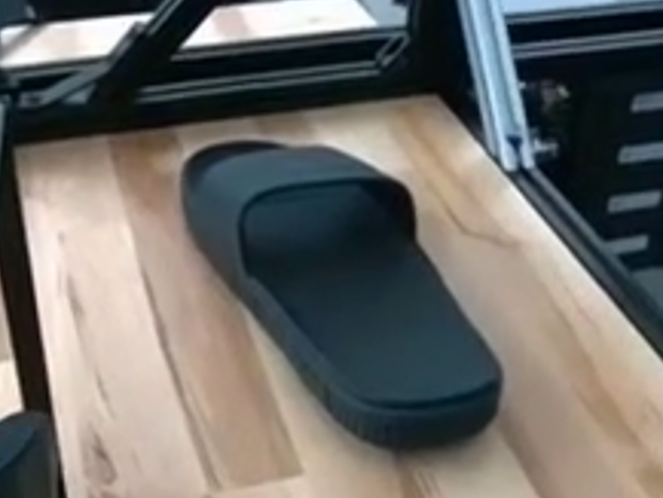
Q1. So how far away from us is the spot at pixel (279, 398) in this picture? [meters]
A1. roughly 0.448 m

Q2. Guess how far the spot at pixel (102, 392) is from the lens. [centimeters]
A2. roughly 44.5 cm

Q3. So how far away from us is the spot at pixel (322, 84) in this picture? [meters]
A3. roughly 0.676 m

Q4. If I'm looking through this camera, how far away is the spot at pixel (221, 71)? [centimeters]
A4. roughly 68.8 cm

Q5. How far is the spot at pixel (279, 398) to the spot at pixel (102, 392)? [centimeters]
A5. roughly 8.1 cm

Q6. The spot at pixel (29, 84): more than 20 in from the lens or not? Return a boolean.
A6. true

